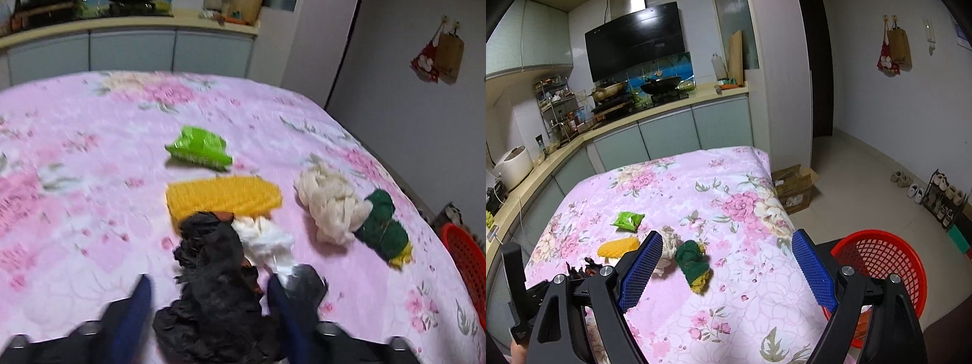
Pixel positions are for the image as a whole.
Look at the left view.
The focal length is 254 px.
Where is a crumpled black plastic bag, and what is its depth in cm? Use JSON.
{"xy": [216, 307], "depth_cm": 9.9}
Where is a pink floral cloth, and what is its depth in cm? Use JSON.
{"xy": [43, 233], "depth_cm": 15.4}
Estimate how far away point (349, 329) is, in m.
0.140
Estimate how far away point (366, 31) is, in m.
1.448
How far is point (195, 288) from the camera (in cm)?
10.4
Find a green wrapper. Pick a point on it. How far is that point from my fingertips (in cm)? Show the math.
Where the fingertips would meet: at (206, 283), depth: about 13.1 cm
Green wrapper: at (199, 149), depth: about 21.9 cm
Forward = object depth - fingertip depth = 21.9 - 13.1 = 8.8 cm
Right of the fingertips: about -0.6 cm
Down from the fingertips: about -9.6 cm
Distance = sqrt(forward^2 + right^2 + down^2) = sqrt(8.8^2 + (-0.6)^2 + (-9.6)^2) = 13.0 cm
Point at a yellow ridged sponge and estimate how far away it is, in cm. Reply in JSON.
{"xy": [224, 196], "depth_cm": 17.5}
